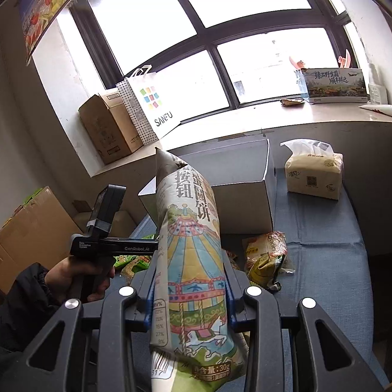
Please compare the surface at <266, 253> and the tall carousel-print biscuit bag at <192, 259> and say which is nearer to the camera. tall carousel-print biscuit bag at <192, 259>
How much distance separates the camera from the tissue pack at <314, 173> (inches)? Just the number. 13.4
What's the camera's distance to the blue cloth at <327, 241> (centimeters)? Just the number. 26.6
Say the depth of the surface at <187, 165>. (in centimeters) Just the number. 14.3
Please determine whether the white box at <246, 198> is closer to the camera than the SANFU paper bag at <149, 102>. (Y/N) Y
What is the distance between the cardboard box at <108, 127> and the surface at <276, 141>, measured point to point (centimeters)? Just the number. 82.0
